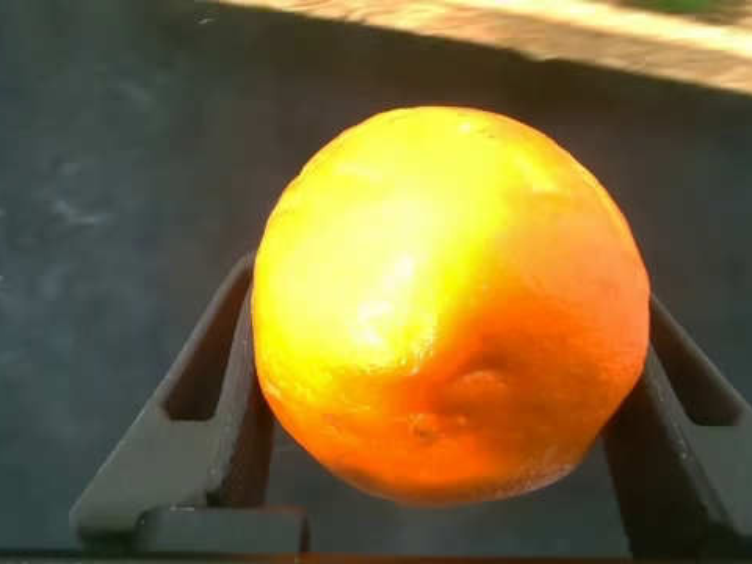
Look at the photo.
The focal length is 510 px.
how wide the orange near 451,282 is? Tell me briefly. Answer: Looks like 2.5 inches.
